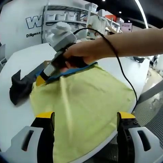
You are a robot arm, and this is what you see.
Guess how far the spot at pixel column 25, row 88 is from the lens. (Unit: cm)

19.0 centimetres

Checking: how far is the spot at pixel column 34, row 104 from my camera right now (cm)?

17.4 centimetres

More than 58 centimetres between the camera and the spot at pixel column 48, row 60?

no

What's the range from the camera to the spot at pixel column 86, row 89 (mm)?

243 millimetres

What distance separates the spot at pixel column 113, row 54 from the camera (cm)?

14.1 centimetres

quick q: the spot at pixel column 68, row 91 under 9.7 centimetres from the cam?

no

